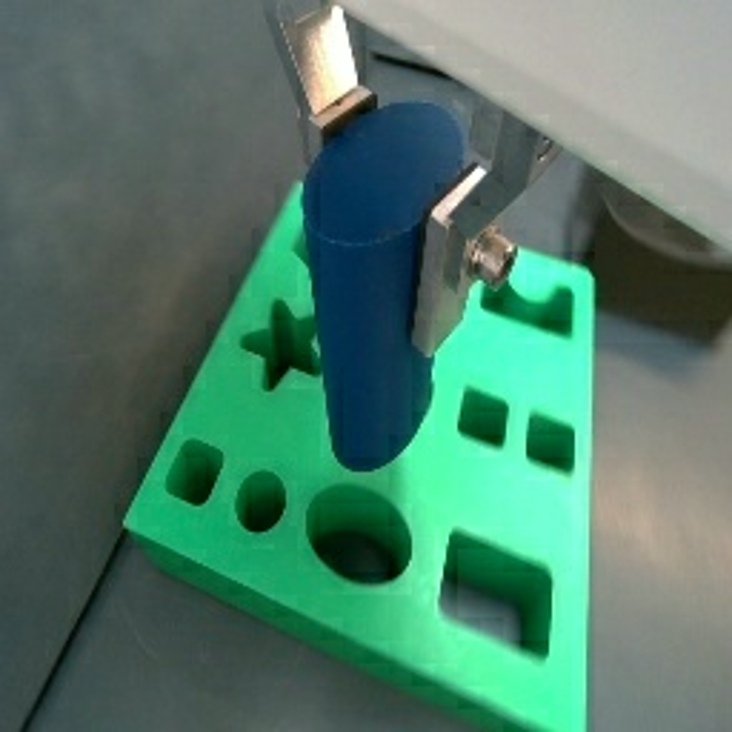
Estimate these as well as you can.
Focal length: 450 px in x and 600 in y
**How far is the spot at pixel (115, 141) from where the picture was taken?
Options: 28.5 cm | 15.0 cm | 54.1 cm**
28.5 cm

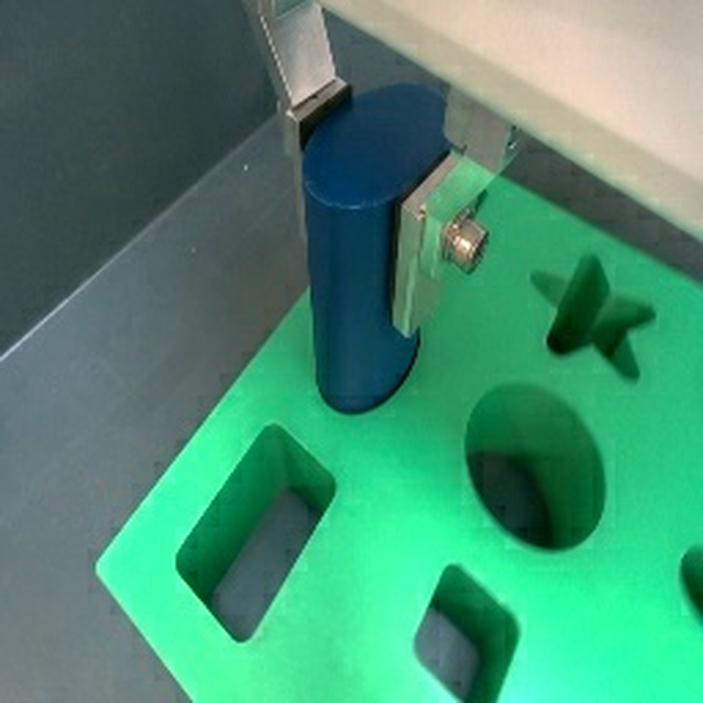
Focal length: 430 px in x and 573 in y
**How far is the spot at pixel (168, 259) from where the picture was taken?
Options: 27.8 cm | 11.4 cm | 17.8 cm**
27.8 cm

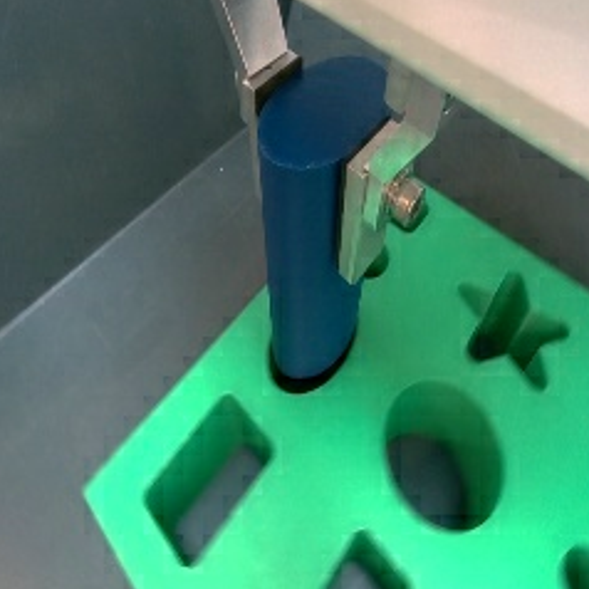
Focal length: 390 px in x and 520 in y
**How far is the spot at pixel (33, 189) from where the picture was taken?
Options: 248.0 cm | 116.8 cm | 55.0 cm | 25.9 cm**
25.9 cm

